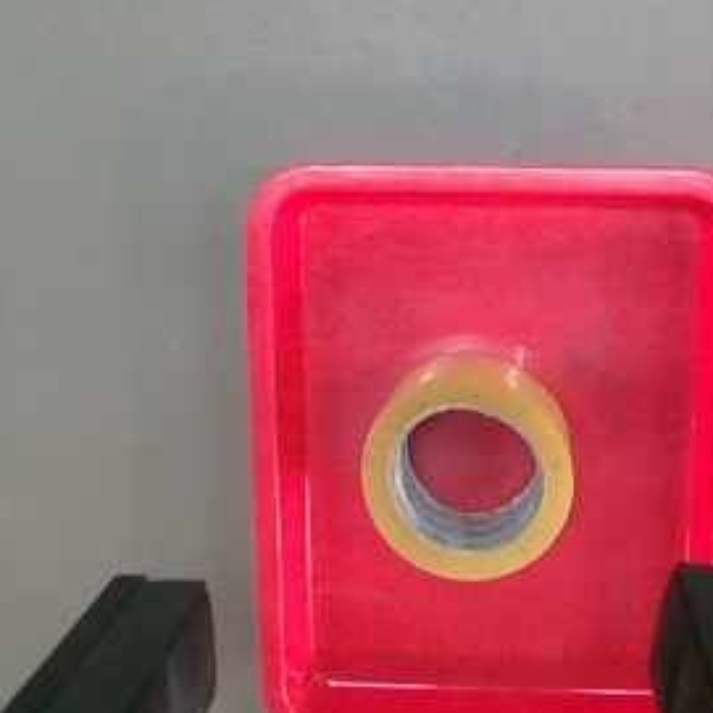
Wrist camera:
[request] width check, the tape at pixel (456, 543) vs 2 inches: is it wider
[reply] yes
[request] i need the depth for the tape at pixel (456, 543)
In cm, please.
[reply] 54.3 centimetres, roughly.
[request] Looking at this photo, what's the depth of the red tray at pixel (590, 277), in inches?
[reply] The red tray at pixel (590, 277) sits about 22.0 inches away.
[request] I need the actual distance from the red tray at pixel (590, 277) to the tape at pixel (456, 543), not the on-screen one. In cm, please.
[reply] ~16.0 centimetres
